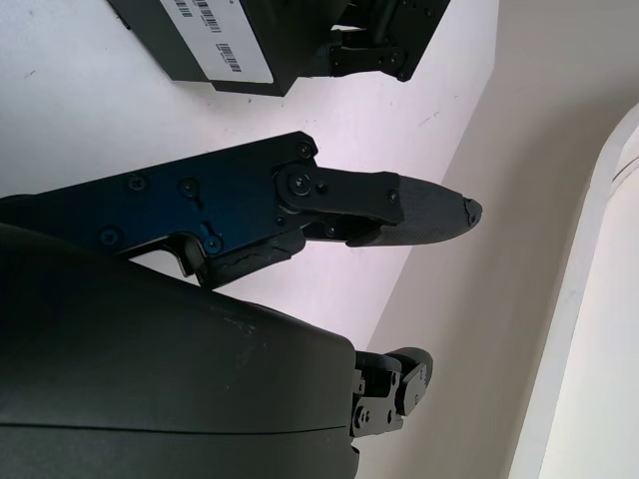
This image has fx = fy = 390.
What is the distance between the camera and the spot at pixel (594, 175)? In this image, the depth of the spot at pixel (594, 175) is roughly 69.0 cm.
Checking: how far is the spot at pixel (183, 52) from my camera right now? Measured from the camera, the spot at pixel (183, 52) is 18.1 cm away.
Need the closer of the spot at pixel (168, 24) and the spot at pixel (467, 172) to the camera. Of the spot at pixel (168, 24) and the spot at pixel (467, 172), the one in front from the camera's view is the spot at pixel (168, 24).
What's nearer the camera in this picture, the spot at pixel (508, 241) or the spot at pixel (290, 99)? Of the spot at pixel (508, 241) and the spot at pixel (290, 99), the shallower in depth is the spot at pixel (290, 99).
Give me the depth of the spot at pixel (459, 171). Along the camera's viewing axis, the spot at pixel (459, 171) is 83.1 cm out.
